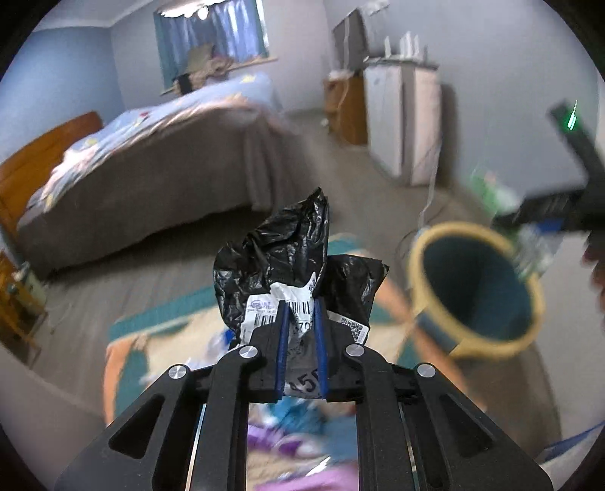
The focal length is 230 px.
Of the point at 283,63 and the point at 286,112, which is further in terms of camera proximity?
the point at 286,112

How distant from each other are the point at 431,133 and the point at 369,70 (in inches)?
17.56

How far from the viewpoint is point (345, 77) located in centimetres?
117.7

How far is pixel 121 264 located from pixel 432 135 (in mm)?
1569

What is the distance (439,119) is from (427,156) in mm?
193

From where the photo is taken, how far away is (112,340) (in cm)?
30.6

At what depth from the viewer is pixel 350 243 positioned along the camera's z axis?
0.423 m

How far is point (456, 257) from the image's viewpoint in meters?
0.384

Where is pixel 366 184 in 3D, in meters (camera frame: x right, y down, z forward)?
(0.304, -0.309, 1.053)

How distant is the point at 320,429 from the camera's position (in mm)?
188

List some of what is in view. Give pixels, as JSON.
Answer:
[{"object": "crumpled black plastic mailing bag", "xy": [272, 257]}]

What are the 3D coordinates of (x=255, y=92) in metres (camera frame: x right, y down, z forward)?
(-0.166, -0.545, 0.662)

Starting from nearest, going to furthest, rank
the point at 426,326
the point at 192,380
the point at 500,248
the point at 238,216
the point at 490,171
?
the point at 192,380, the point at 426,326, the point at 500,248, the point at 490,171, the point at 238,216

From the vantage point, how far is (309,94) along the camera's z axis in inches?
102.65

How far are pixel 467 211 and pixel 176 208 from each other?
1.167 metres

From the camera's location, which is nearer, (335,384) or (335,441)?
(335,384)

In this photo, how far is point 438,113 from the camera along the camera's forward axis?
0.771 meters

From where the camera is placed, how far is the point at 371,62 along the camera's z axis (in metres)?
0.812
